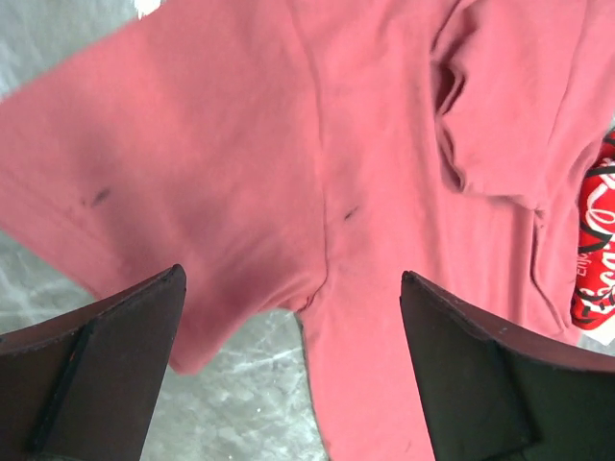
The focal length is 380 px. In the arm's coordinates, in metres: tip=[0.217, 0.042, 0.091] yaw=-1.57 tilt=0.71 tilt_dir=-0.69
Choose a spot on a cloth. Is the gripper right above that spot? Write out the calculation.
Cloth: pixel (302, 151)
Where the gripper would land: (226, 216)
Gap right in the image ≈ 0.049 m
Gap up in the image ≈ 0.035 m
Image right, in the arm's axes = (cos(yaw), sin(yaw)) = (cos(-1.57), sin(-1.57)) = (0.001, -1.000)
Image up, in the arm's axes = (-sin(yaw), cos(yaw)) = (1.000, 0.001)
Move = gap right · image right + gap up · image up = 0.049 · (0.001, -1.000) + 0.035 · (1.000, 0.001) = (0.035, -0.049) m
Goal = tip + move = (0.217, 0.042) + (0.035, -0.049) = (0.252, -0.007) m
Length of the move = √(0.035² + (-0.049)²) = 0.060 m
Lined up (within 0.02 m)? 0.060 ≥ 0.02, so no
